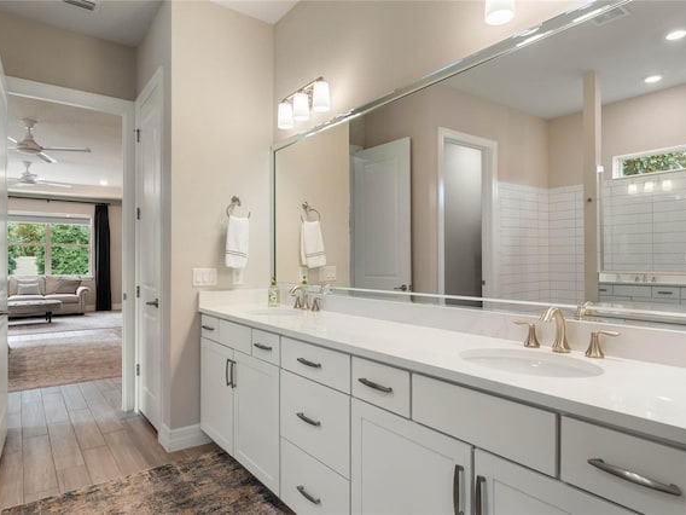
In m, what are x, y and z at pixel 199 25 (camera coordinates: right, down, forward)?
(-0.90, -1.46, 2.68)

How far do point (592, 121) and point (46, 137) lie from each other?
21.6ft

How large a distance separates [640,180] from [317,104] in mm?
1729

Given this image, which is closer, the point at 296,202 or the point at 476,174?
the point at 476,174

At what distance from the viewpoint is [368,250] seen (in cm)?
227

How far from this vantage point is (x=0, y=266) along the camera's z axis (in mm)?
2348

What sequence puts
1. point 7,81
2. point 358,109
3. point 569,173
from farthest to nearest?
point 7,81
point 358,109
point 569,173

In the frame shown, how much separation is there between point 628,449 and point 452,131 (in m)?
1.35

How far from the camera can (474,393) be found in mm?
1093

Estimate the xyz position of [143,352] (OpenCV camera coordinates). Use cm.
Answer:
(-148, 70, 314)

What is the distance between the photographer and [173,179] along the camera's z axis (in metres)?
2.58

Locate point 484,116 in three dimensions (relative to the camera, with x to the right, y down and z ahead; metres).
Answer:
(0.56, -0.55, 1.70)

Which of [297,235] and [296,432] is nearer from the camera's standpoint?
[296,432]

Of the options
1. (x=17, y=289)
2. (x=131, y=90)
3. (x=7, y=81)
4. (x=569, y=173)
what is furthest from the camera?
(x=17, y=289)

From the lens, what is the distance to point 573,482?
906 mm

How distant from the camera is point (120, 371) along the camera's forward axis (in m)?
4.38

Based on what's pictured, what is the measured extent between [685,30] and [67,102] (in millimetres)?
3491

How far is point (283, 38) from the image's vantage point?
2935mm

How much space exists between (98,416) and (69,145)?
15.1ft

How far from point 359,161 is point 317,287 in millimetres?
813

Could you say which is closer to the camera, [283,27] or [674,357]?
[674,357]

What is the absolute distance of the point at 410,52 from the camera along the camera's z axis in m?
2.01

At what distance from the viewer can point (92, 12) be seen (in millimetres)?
2816
